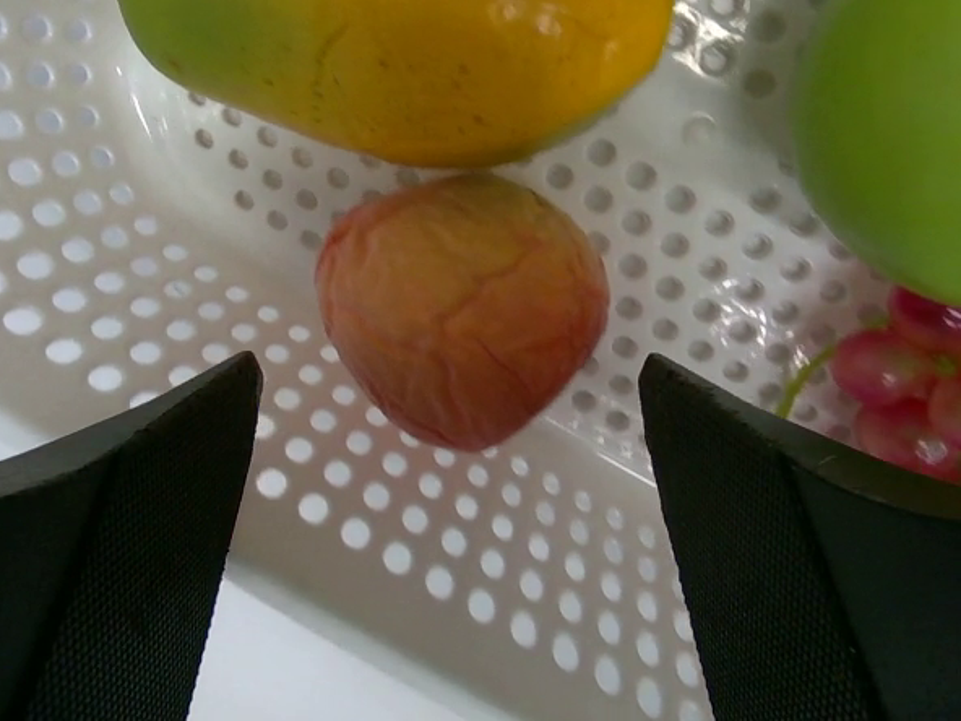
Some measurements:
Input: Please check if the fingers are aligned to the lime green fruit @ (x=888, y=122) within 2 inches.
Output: No.
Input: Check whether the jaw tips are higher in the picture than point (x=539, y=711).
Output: Yes.
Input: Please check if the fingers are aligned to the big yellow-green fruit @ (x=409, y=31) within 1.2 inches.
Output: No.
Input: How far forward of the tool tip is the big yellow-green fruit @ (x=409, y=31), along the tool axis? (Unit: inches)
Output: I'd say 1.1 inches.
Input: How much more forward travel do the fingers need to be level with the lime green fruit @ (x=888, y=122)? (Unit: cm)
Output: About 1.3 centimetres.
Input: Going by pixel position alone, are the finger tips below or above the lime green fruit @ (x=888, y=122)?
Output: The finger tips appear below the lime green fruit @ (x=888, y=122) in the image.
